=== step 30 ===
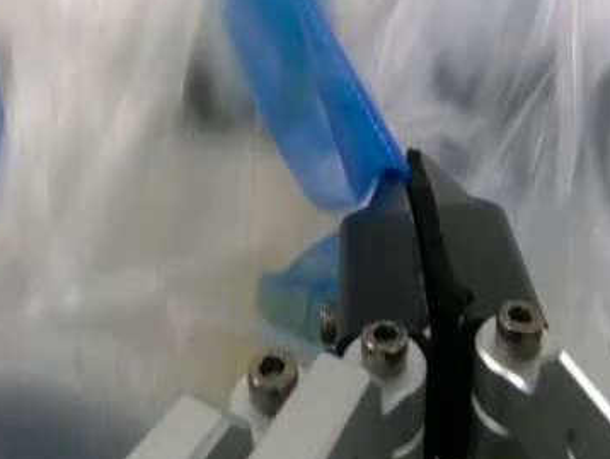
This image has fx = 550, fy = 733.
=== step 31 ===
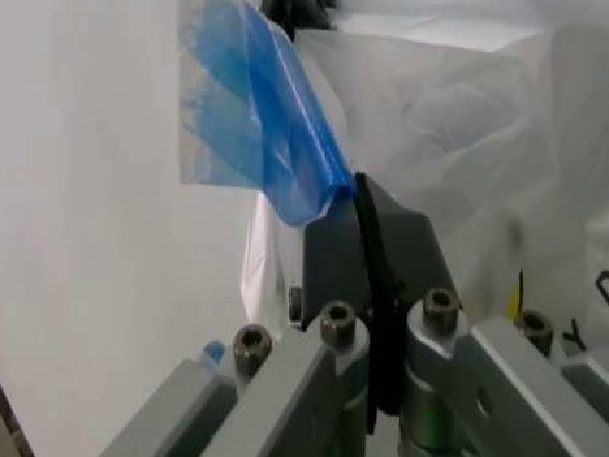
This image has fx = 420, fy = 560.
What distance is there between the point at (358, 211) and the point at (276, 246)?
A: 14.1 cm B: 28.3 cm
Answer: B
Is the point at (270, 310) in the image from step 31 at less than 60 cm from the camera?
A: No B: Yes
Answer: B
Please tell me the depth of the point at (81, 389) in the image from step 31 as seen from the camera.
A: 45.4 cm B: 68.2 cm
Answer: B
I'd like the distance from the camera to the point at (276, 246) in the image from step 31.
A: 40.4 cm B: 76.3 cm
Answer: A
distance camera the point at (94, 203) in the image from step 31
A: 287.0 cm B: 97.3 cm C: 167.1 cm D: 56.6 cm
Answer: D
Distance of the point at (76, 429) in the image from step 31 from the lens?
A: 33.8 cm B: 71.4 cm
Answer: B
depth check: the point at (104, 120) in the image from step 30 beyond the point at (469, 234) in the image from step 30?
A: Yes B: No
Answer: A
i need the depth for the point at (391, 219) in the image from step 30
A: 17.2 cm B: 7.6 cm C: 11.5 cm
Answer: C
